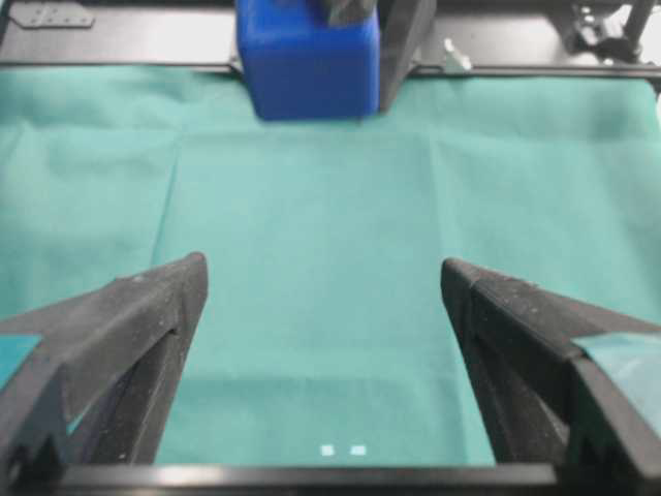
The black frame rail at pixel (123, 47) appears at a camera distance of 71.6cm.
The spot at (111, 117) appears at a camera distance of 63.4cm.
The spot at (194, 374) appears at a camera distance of 46.7cm.
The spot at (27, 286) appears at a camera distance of 51.0cm.
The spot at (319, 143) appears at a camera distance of 61.5cm.
